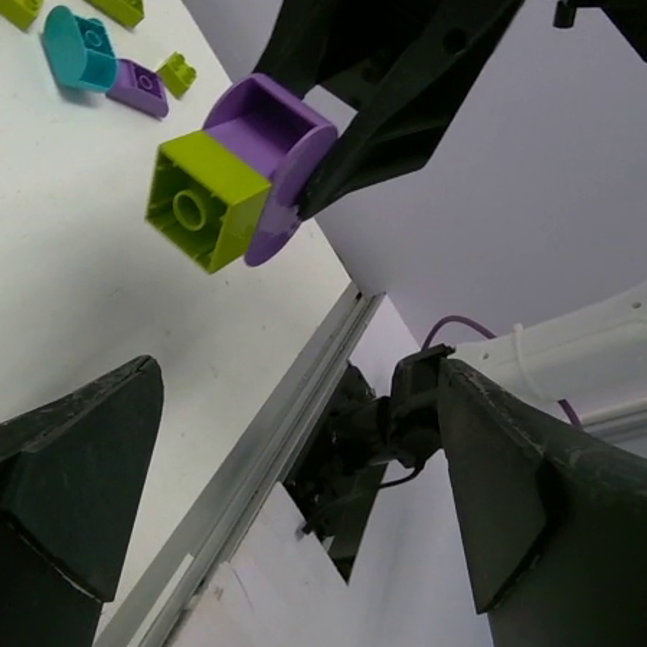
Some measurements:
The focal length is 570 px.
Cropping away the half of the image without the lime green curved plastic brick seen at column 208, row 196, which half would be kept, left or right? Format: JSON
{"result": "left"}
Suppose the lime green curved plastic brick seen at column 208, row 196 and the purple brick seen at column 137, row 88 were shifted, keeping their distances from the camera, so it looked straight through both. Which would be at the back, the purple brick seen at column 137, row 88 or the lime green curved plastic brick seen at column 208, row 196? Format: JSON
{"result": "the purple brick"}
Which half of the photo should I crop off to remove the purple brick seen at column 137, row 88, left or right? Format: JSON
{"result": "left"}
